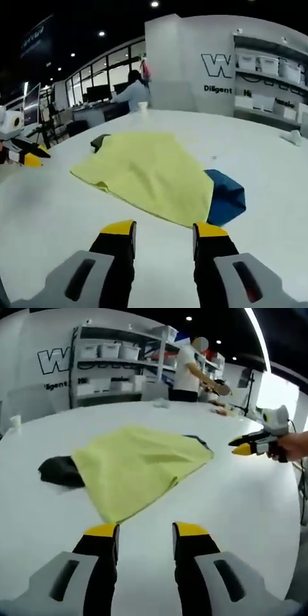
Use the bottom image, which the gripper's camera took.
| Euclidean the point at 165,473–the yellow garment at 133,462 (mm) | 76 |
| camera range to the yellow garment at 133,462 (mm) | 311 |
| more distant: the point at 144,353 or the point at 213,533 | point at 144,353 |
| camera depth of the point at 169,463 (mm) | 334 |
